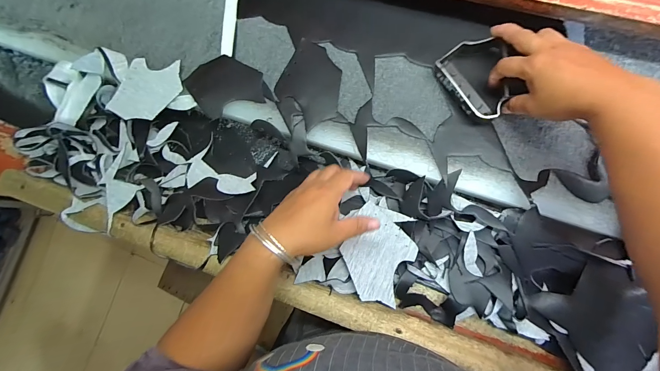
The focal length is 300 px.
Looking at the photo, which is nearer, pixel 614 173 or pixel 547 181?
pixel 614 173

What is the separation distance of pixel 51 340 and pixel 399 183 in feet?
5.43

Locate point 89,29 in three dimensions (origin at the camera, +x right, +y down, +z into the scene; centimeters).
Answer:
(-42.3, -27.5, 53.2)

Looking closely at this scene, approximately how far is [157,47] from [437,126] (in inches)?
18.82

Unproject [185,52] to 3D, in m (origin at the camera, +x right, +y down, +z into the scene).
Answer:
(-0.242, -0.224, 0.509)

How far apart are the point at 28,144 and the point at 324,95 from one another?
49.1cm

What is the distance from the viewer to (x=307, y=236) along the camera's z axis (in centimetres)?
32.3

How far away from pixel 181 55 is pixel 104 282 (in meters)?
1.39

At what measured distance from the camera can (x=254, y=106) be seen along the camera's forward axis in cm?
47.5

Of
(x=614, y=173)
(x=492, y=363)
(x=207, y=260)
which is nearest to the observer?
(x=614, y=173)

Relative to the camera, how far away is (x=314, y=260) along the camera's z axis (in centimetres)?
43.0

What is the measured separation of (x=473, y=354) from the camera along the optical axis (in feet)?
1.24

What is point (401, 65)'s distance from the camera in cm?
45.1

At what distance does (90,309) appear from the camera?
136.8 cm

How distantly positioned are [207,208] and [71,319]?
1.40 m

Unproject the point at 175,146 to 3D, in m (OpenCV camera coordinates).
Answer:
(-0.261, -0.067, 0.513)

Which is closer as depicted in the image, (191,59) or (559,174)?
(559,174)

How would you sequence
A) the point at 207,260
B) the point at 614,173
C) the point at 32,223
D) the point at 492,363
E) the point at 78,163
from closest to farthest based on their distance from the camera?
the point at 614,173, the point at 492,363, the point at 207,260, the point at 78,163, the point at 32,223

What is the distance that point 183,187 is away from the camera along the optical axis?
477 mm

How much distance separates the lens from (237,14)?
1.634 feet

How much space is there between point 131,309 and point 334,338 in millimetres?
1580

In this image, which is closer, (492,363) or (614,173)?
(614,173)

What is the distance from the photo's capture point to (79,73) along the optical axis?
0.51 metres
